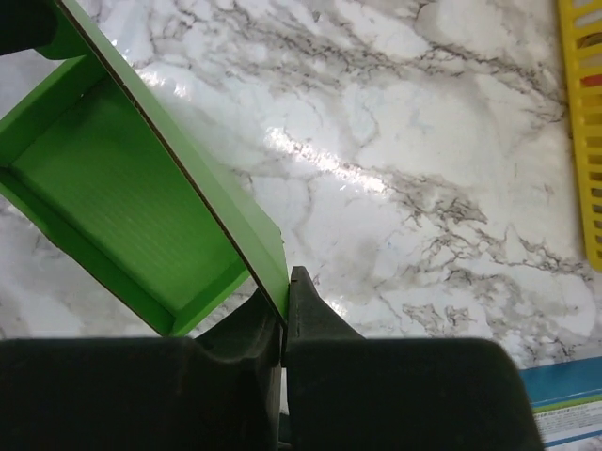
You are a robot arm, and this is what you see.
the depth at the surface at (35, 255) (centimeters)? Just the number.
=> 22.6
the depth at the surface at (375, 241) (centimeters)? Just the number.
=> 28.4
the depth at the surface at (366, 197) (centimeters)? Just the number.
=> 27.5
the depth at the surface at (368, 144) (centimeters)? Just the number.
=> 26.8
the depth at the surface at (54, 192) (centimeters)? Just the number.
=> 18.9
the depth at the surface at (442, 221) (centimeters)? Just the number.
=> 29.6
